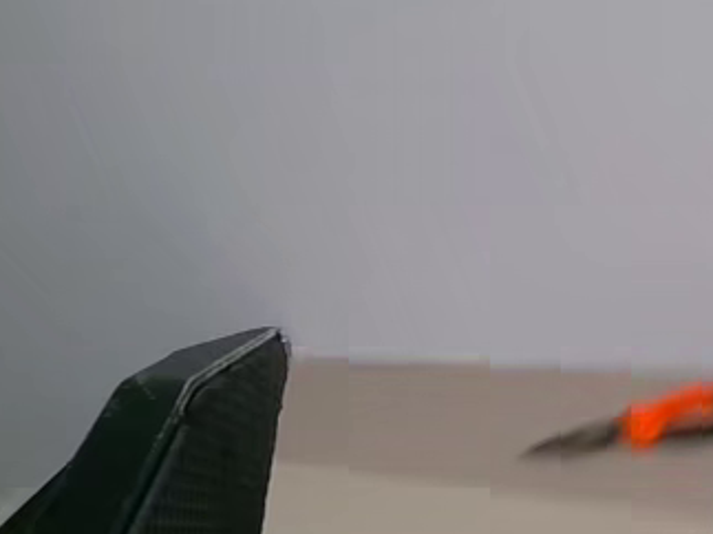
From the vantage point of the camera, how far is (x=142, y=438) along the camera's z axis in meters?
0.069

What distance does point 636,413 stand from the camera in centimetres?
57.2

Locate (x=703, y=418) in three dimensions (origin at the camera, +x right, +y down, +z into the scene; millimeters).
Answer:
(231, 101, 553)

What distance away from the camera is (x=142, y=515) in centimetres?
6.4

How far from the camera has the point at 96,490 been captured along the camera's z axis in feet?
0.213

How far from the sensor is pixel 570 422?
61.3 centimetres

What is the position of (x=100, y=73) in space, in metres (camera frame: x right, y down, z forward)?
(-0.253, -0.193, 0.925)

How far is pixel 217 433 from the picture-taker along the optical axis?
3.08 inches

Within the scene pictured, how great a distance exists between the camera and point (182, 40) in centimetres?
85.4

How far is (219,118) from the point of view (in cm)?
85.7

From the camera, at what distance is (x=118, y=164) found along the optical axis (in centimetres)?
95.3
